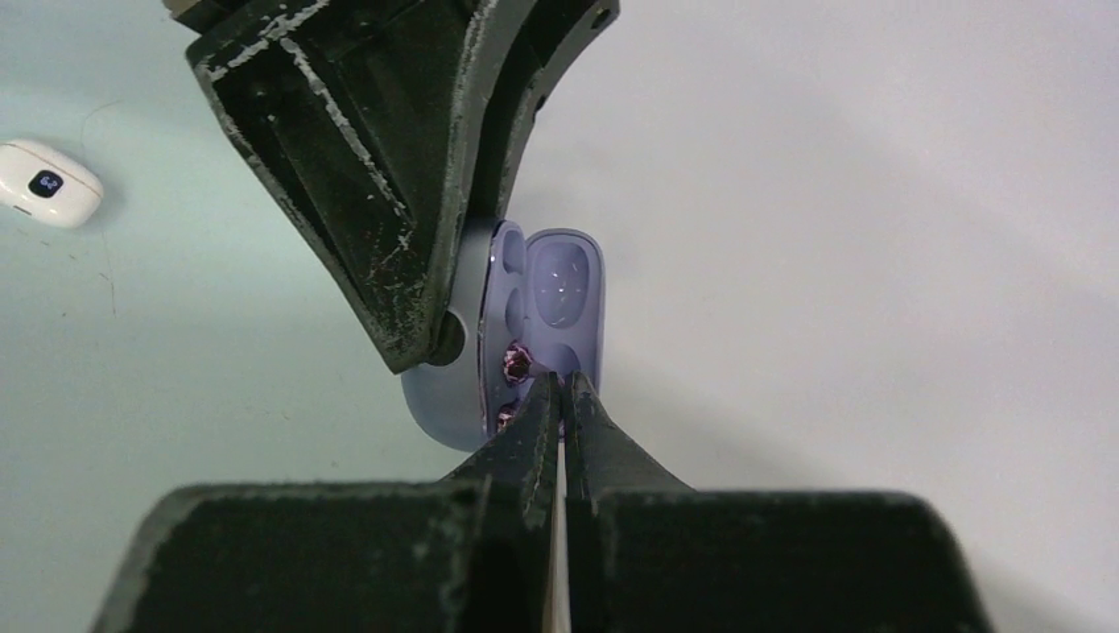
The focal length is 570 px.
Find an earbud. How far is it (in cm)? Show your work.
Pixel: (52, 190)
Edges: (28, 216), (61, 153)
Size in the image = √((61 - 28)² + (216 - 153)²) = 71 px
Actual size ≈ 4.5 cm
Distance = focal length × actual size / size in the image = 570 × 4.5 / 71 = 36.1 cm
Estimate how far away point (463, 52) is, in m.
0.131
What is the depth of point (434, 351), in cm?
14.8
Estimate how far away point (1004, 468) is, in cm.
46.1
